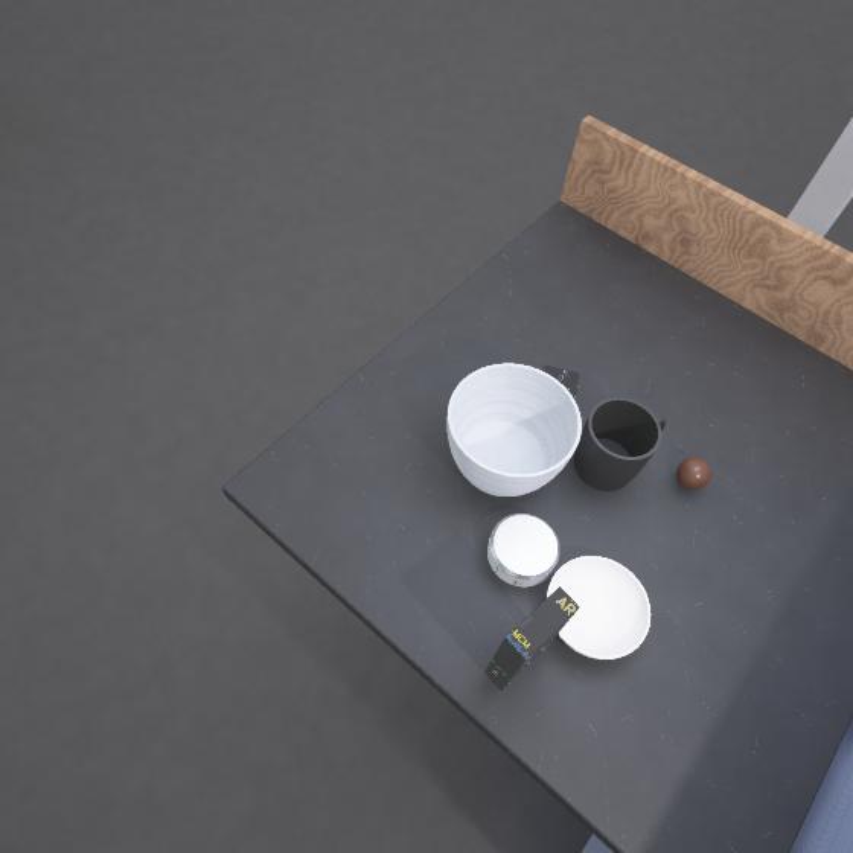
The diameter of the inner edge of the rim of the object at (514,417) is 6.2 inches.
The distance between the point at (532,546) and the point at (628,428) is 8.5 inches.
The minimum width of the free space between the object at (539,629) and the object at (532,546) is 1.9 inches.
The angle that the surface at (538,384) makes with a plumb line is 5°.
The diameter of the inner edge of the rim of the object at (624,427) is 3.2 inches.
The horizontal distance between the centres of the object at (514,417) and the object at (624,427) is 5.4 inches.
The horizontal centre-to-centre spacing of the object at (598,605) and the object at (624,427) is 8.2 inches.
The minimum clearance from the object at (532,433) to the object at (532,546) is 0.9 inches.
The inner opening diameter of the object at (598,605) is 4.5 inches.
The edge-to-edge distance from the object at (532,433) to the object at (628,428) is 0.4 inches.
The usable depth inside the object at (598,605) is 1.2 inches.
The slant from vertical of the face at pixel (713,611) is 90°.
